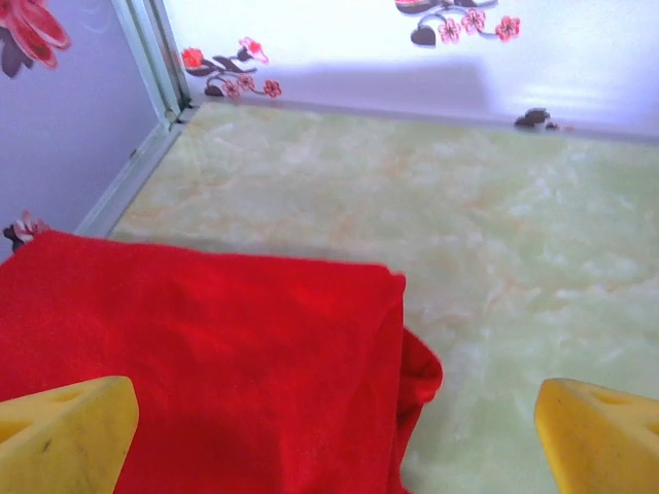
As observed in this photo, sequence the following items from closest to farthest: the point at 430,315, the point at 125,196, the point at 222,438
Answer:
the point at 222,438
the point at 430,315
the point at 125,196

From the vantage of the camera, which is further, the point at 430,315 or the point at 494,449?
the point at 430,315

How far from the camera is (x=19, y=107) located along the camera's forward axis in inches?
11.99

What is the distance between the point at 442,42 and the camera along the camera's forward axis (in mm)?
381

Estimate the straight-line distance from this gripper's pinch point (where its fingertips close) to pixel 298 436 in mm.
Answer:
97

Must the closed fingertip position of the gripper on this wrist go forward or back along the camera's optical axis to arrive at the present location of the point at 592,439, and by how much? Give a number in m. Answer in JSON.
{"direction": "back", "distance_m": 0.021}

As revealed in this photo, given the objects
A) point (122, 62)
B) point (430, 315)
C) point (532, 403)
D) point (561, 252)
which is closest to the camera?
point (532, 403)

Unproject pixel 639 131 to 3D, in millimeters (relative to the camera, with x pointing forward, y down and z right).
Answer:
(400, -115, 310)

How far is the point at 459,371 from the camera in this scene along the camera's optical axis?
243mm

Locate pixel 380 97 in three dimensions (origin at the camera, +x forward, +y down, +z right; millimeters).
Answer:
(434, -161, 55)

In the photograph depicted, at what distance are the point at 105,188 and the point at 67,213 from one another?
0.172ft

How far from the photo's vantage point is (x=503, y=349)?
0.251 metres

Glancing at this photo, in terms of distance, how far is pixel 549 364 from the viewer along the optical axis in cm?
24.5

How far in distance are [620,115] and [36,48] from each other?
525 mm

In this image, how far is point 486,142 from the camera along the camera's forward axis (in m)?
0.384

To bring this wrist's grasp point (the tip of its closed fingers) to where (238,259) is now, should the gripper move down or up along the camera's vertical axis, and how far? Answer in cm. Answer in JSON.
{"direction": "up", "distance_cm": 2.3}

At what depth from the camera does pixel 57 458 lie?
0.069 meters

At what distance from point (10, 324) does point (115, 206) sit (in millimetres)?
177

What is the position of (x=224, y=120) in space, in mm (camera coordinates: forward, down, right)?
(413, -129, -107)

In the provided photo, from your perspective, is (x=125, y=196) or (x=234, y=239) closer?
(x=234, y=239)

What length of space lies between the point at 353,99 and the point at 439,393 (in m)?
0.325

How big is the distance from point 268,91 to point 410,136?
0.175m

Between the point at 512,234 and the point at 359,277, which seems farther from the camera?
the point at 512,234

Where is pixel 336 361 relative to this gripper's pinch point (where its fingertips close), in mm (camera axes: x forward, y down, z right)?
(88, 22, 2)

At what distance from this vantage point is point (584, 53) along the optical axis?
0.364m

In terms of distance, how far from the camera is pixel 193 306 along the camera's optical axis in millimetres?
204

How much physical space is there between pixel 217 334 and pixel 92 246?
4.23 inches
